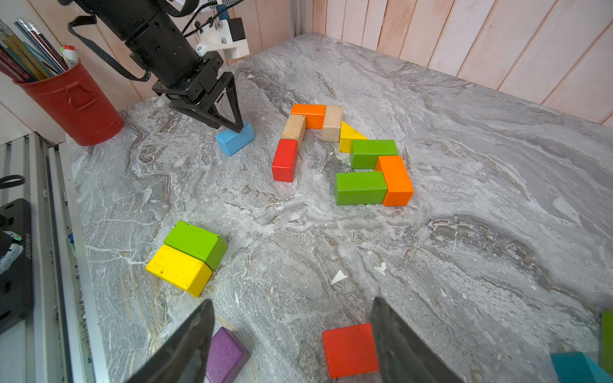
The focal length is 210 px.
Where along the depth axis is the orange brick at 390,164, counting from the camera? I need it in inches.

Roughly 11.2 inches.

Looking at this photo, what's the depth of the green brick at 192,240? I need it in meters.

Roughly 0.240 meters from the viewpoint.

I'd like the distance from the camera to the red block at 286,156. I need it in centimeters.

Estimated at 31.2 centimeters.

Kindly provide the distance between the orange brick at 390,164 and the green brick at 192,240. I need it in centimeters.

26.1 centimeters

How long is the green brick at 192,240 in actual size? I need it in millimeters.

Roughly 66 millimeters at its longest.

